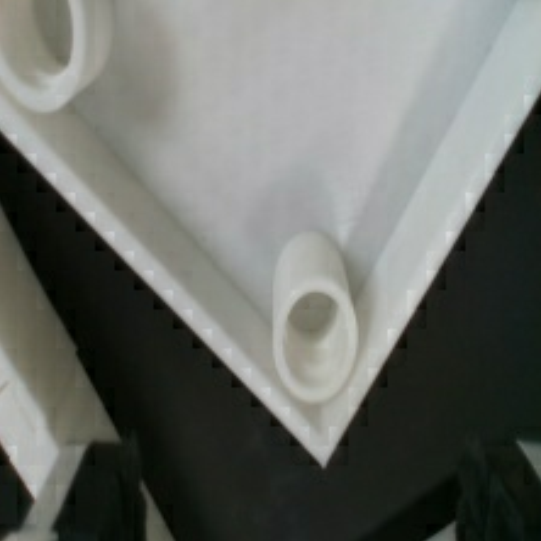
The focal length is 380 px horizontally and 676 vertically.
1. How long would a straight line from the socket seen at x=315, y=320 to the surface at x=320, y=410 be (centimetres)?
approximately 2.3cm
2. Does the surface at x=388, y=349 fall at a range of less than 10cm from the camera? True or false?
false
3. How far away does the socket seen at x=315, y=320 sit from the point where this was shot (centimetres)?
approximately 17.5cm
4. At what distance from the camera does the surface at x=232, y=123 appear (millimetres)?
approximately 157mm
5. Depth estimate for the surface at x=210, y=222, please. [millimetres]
approximately 167mm
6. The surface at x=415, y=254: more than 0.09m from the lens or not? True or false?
true
